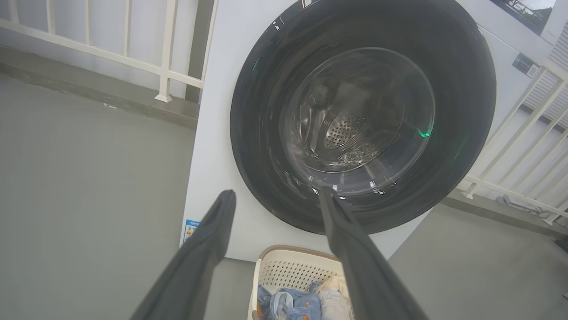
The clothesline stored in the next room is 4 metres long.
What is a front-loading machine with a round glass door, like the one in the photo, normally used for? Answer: It is normally used for washing clothes.
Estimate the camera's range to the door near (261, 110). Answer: 39.1 cm
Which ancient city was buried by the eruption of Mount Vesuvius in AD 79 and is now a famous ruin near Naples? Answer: The city was Pompeii.
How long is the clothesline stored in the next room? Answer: The clothesline is 4 metres long.
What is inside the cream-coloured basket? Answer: Some clothes or fabric
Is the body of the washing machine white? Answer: Yes, the body of the washing machine is white.
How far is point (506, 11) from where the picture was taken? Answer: 34.9 cm
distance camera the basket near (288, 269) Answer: 59.2 cm
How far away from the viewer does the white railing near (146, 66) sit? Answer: 115.9 cm
